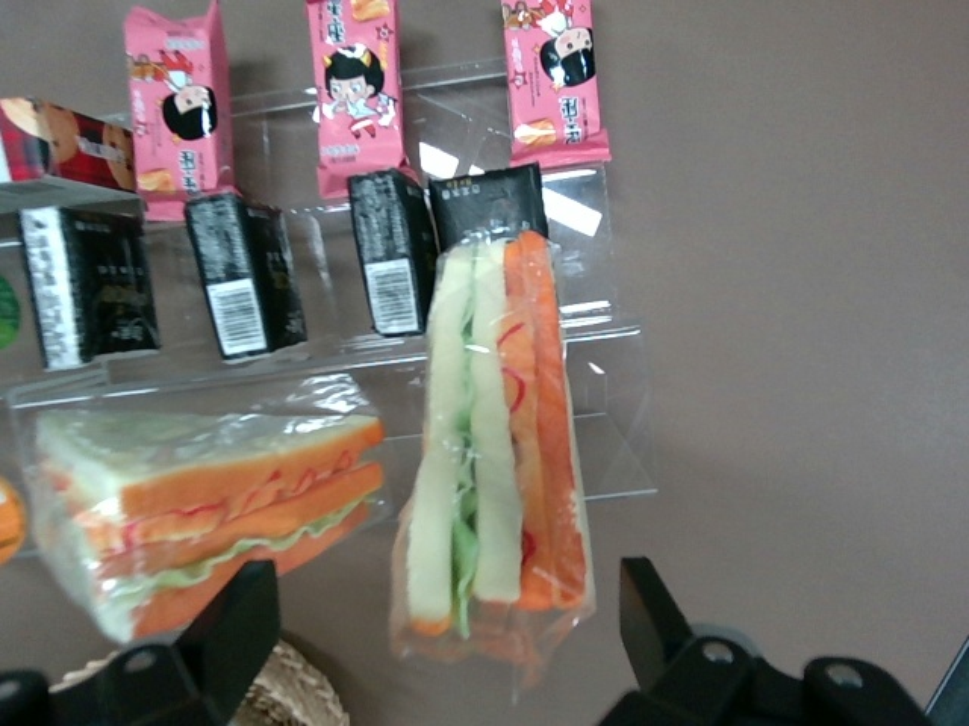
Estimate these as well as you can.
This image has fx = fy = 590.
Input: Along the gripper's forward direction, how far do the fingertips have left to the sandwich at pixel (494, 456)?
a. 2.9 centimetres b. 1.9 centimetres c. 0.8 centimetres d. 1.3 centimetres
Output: a
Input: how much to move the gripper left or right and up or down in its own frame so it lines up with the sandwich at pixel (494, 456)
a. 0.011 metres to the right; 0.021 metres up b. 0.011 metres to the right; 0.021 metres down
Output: a
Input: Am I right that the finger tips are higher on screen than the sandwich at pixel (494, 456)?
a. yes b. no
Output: b
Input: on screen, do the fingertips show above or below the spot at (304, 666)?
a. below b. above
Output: b
